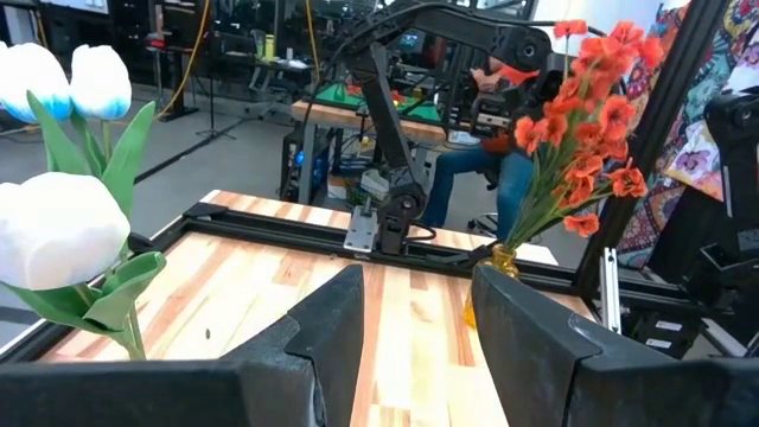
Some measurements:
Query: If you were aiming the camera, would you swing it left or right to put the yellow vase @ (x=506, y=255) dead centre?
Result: Right.
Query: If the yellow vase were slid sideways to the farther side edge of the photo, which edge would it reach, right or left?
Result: Left.
